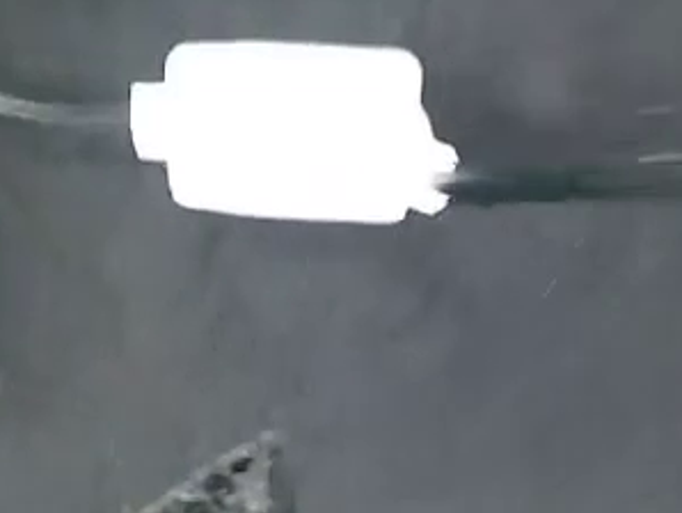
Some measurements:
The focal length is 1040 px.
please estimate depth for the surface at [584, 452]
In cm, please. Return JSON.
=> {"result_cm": 24.3}
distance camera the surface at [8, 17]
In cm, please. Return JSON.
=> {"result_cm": 22.4}
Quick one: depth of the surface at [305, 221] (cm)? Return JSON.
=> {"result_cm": 23.2}
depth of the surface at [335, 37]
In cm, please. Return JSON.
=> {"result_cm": 22.3}
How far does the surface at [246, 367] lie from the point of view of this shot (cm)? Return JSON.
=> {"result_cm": 24.0}
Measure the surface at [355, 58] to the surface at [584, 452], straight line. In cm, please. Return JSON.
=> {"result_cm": 10.6}
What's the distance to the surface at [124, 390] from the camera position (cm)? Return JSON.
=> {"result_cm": 24.3}
